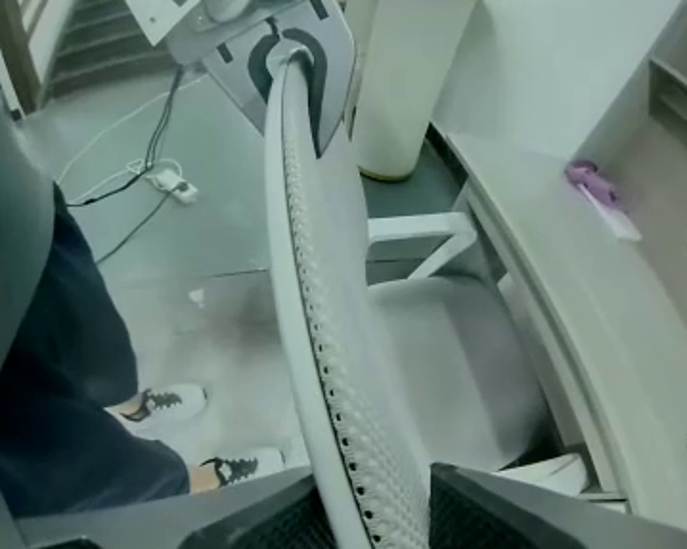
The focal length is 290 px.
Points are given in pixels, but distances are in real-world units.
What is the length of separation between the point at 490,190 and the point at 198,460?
1.045 m

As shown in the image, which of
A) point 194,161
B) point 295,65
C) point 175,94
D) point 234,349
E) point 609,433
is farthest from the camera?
point 175,94

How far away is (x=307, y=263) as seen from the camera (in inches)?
4.17

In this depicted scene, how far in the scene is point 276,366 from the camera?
0.949m

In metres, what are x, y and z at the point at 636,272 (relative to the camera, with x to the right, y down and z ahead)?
(0.588, -0.028, 0.411)

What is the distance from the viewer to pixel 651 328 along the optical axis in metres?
0.329

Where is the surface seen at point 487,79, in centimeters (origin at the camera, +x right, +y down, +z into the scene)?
(54.4, -81.6, 99.0)

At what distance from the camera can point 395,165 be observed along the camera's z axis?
1.142 metres

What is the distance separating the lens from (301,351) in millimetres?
88

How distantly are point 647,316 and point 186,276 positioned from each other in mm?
1103

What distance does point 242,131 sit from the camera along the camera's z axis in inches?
50.53

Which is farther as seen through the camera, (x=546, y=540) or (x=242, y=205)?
(x=242, y=205)

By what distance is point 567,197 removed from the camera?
1.674 ft

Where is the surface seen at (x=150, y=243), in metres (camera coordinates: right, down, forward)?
(-0.614, -0.111, 0.861)

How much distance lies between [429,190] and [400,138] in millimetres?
248

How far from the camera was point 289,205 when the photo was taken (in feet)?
0.403

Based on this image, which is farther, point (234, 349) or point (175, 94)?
point (175, 94)

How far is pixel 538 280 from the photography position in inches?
13.95

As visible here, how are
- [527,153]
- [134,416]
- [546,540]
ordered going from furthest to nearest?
[134,416] → [527,153] → [546,540]

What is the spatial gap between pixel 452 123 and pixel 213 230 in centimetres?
113.0

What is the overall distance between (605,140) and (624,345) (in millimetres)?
522

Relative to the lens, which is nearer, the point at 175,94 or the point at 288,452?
the point at 288,452

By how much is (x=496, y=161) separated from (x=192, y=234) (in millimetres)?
876
